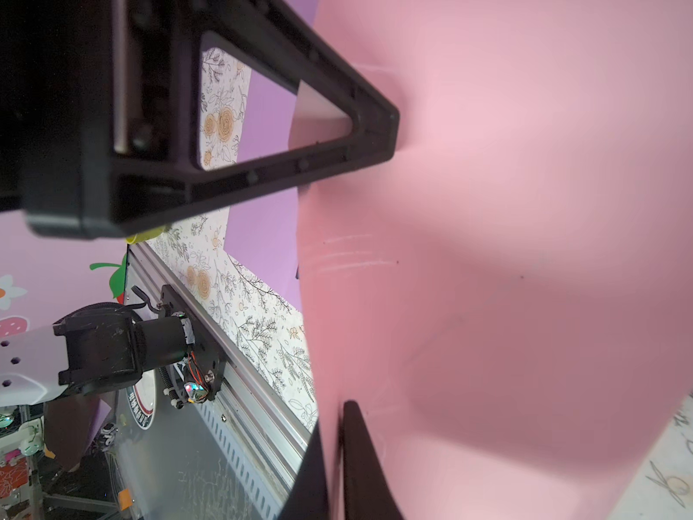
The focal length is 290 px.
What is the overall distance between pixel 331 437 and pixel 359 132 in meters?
0.081

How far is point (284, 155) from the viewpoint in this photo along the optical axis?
7.5 centimetres

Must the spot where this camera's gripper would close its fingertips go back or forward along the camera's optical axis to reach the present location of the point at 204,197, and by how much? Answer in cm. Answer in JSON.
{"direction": "back", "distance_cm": 2.9}

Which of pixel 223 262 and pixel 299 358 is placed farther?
pixel 223 262

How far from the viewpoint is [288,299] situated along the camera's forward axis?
0.295 metres

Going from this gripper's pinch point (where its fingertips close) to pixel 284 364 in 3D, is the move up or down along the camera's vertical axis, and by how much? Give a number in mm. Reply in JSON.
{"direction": "down", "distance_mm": 53}

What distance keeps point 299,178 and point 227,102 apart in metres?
0.341

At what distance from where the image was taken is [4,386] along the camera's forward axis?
0.262 metres

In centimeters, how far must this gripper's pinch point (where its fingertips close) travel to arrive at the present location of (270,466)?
28.7

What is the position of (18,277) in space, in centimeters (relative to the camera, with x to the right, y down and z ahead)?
(-58.1, 3.0, 50.1)

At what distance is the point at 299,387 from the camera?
0.290 m

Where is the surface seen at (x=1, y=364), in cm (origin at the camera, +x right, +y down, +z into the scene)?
(-31.6, 9.0, 26.0)

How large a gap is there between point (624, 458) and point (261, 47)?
0.720 feet

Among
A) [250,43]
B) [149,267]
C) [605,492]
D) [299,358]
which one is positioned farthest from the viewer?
[149,267]

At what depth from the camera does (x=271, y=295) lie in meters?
0.311

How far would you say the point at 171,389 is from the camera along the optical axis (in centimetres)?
44.6

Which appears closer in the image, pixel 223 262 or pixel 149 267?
pixel 223 262

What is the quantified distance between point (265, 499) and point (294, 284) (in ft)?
0.762

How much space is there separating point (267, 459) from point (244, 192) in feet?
1.120

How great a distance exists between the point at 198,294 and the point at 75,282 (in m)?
0.357

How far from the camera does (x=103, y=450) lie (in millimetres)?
740

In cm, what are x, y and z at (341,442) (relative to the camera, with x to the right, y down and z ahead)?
(-0.1, 4.6, 8.0)

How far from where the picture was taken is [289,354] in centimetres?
29.7

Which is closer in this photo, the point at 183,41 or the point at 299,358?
the point at 183,41

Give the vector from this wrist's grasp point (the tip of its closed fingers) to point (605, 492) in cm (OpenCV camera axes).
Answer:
(13.0, 5.8, 5.2)

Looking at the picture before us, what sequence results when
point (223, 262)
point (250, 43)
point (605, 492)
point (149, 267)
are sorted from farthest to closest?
1. point (149, 267)
2. point (223, 262)
3. point (605, 492)
4. point (250, 43)

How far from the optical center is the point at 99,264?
1.920 ft
